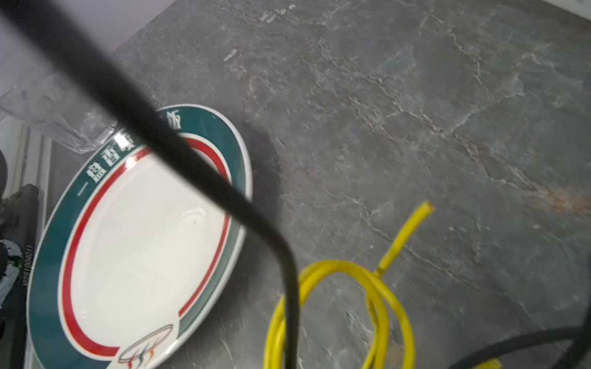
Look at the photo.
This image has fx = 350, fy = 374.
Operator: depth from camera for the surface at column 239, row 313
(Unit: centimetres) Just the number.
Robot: 20.4
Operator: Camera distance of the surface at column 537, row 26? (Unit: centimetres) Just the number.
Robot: 21.8
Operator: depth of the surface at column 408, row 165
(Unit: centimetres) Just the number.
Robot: 20.8
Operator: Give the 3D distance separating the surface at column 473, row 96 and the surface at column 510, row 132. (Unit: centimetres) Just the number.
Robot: 3.0
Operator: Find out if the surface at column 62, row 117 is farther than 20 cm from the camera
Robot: yes
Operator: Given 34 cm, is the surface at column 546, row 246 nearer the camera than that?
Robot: yes
